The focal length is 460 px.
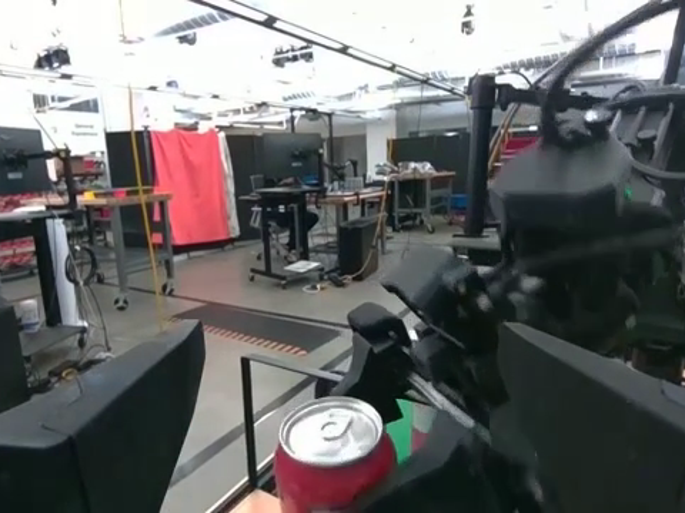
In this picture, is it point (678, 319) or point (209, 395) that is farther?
point (209, 395)

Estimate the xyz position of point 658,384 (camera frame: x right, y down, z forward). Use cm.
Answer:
(5.0, 2.0, 7.6)

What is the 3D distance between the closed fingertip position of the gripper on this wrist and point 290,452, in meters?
0.15

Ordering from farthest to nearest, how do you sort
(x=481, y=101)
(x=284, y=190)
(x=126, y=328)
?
(x=284, y=190), (x=126, y=328), (x=481, y=101)

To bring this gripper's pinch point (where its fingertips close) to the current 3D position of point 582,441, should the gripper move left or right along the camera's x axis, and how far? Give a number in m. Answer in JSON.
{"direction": "right", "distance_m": 0.039}

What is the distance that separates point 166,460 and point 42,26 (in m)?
6.08

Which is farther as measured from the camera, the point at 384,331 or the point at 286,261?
the point at 286,261

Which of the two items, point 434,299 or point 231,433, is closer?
point 434,299

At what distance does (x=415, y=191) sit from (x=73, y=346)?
429.7 cm

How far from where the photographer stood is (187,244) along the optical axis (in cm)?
550.4

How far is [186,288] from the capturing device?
4.45m

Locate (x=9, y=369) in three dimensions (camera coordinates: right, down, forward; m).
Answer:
(-1.618, 0.551, 2.118)

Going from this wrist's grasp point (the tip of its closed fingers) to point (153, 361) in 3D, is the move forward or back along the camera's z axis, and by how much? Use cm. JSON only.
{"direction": "back", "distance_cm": 3.1}

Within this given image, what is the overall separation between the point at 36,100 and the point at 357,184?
372.8 centimetres

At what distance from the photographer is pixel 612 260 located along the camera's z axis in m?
0.25

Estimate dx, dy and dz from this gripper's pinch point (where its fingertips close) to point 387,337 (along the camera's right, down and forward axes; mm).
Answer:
(27, 34, 202)

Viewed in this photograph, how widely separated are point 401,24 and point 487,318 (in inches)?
222.14

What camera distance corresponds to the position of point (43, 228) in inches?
116.70

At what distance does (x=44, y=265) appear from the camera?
9.906 feet

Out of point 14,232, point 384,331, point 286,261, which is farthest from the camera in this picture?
point 286,261

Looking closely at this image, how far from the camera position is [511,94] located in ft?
3.77

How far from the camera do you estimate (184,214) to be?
212.94 inches

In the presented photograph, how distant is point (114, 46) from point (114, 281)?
112.23 inches

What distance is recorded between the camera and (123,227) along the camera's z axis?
4161 mm

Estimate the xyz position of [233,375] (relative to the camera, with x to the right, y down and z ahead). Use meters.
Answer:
(-0.630, 0.686, 2.620)

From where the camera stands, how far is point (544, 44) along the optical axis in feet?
17.81

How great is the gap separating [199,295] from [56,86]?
310.5 centimetres
